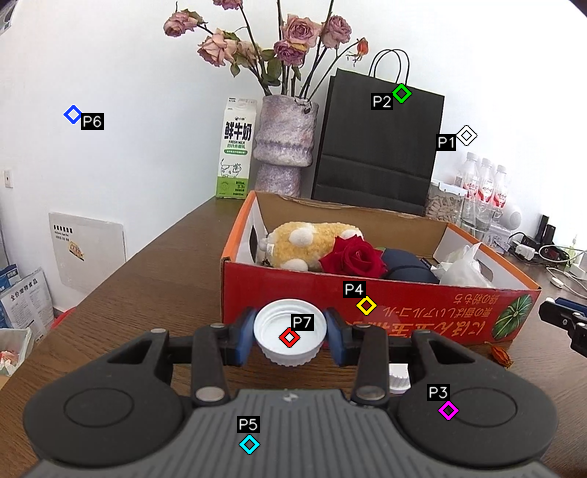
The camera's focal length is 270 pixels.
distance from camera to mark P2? 0.497m
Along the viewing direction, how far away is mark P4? 0.188m
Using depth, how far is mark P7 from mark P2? 0.579m
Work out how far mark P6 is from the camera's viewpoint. 0.629m
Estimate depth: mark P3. 0.047m
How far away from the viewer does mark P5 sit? 0.042m
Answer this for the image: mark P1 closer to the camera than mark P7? Nope
